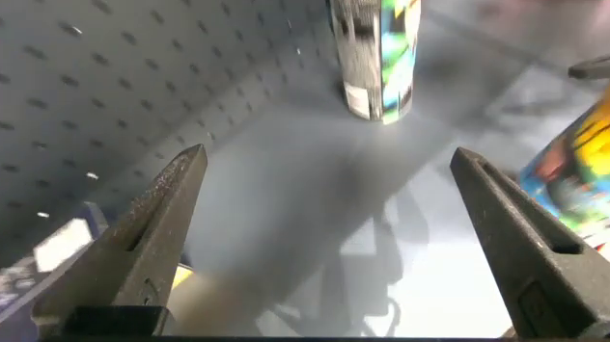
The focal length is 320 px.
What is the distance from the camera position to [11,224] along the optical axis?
24.7 centimetres

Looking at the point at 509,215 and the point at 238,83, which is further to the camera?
the point at 238,83

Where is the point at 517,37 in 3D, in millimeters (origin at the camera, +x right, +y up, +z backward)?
(227, 143, -342)

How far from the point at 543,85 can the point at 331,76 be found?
20.7 centimetres

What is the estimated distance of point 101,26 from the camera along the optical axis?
0.208 m

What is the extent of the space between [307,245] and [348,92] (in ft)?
0.459

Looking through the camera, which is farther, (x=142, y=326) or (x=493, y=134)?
(x=493, y=134)

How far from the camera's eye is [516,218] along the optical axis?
0.085 metres

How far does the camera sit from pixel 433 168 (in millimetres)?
283

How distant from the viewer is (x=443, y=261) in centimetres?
24.4

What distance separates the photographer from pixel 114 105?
0.798 ft

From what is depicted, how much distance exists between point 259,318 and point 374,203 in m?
0.133

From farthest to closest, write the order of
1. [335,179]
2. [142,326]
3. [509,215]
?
1. [335,179]
2. [509,215]
3. [142,326]

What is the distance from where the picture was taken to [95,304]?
0.063 meters

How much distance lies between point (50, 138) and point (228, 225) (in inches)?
5.92

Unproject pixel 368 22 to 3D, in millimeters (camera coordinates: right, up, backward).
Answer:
(42, 99, -213)

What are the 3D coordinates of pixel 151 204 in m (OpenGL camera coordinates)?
(-0.044, -0.010, -0.090)

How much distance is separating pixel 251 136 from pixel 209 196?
7.6cm

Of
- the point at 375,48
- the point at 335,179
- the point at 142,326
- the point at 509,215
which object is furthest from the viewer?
the point at 335,179

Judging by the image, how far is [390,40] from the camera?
8.95 inches

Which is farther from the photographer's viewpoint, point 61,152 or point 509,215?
point 61,152

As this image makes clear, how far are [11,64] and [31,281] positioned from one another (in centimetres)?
13.1

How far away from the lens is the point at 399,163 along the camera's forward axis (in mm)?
291
